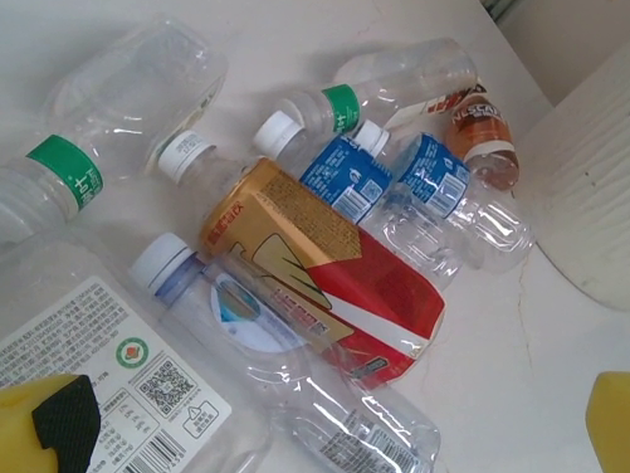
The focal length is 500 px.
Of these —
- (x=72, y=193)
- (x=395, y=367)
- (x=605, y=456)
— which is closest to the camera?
(x=605, y=456)

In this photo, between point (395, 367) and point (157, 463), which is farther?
point (395, 367)

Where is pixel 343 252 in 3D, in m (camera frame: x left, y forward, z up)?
(-0.016, 0.270, -0.008)

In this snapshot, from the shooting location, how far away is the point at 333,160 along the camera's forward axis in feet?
1.010

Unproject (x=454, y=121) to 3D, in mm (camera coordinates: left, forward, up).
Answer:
(-132, 458, 109)

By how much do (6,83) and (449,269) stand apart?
0.294 meters

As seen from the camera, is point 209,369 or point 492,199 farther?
point 492,199

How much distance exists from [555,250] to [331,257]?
279 millimetres

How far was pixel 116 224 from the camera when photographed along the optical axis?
0.286 meters

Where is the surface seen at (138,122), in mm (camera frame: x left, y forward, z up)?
(94, 265, 61)

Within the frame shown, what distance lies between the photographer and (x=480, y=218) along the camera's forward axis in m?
0.364

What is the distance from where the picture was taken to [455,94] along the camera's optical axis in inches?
17.10

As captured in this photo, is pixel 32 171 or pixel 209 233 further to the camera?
pixel 209 233

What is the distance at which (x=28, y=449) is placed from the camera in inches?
3.10

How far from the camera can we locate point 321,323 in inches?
10.62

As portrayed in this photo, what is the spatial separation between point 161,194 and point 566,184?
13.11 inches

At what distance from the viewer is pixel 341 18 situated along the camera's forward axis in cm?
50.4

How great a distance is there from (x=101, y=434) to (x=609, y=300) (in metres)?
0.436

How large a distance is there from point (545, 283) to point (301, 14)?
34.5 cm

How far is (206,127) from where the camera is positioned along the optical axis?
35.1cm

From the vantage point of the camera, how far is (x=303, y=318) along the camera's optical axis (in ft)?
0.898

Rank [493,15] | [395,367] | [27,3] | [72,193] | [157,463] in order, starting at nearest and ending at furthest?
[157,463]
[72,193]
[395,367]
[27,3]
[493,15]

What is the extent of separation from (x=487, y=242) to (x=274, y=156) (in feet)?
0.563
